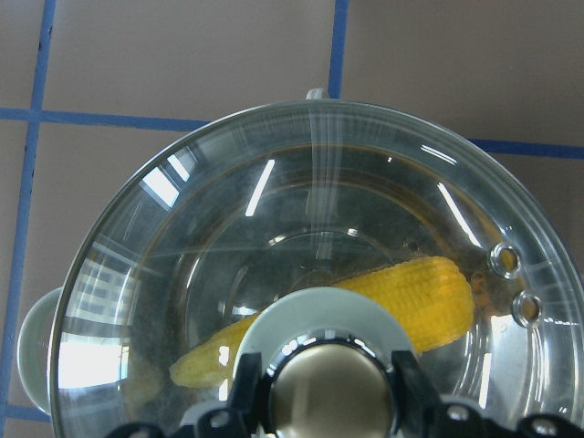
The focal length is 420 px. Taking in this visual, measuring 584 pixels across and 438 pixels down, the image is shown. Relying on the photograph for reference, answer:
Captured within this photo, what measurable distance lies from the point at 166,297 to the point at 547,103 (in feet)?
1.018

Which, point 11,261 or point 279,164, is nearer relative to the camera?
point 279,164

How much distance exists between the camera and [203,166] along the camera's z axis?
21.1 cm

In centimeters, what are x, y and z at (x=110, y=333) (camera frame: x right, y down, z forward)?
(-9.2, 5.8, 20.7)

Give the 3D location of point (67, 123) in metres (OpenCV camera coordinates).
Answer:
(-0.186, -0.075, 0.341)

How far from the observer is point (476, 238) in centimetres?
21.7

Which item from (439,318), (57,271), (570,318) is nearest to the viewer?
(570,318)

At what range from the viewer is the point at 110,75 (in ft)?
1.122

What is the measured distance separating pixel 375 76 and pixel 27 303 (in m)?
0.328

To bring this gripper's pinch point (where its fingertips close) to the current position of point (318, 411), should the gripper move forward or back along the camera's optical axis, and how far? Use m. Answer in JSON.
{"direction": "back", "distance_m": 0.027}

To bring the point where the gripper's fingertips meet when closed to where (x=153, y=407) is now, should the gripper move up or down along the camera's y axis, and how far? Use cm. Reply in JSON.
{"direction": "down", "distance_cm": 3.8}

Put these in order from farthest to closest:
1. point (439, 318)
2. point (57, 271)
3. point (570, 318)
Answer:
point (57, 271), point (439, 318), point (570, 318)

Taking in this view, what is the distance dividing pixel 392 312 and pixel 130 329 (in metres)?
0.135

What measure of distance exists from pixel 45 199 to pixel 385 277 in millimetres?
277

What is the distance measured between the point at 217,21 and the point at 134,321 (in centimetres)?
24.7

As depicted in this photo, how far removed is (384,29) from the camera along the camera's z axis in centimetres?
33.4

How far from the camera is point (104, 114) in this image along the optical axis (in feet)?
1.116

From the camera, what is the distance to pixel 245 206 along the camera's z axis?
9.05 inches

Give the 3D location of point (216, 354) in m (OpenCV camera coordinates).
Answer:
(-0.044, 0.075, 0.230)

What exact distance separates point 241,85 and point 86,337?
21.9 centimetres

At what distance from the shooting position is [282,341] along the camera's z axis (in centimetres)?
15.5

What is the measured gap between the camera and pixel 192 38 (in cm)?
34.1

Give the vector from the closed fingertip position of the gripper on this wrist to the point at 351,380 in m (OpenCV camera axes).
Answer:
(0.006, -0.007, -0.025)

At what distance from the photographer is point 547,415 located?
0.353 feet

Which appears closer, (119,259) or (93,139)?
(119,259)

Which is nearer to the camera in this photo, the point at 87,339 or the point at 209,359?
the point at 87,339

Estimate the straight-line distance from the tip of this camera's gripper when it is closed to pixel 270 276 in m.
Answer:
0.100
